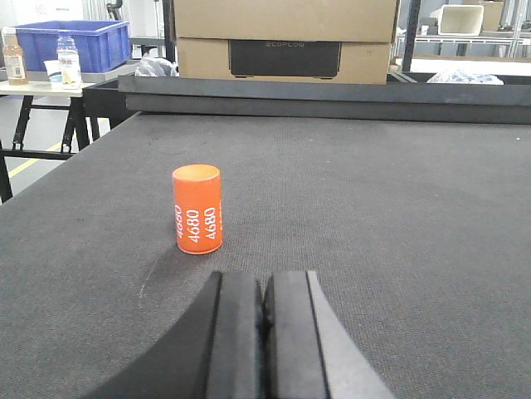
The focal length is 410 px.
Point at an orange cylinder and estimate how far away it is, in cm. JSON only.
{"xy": [197, 209], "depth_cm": 38.4}
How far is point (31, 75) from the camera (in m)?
1.529
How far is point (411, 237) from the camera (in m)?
0.442
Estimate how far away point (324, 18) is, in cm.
86.1
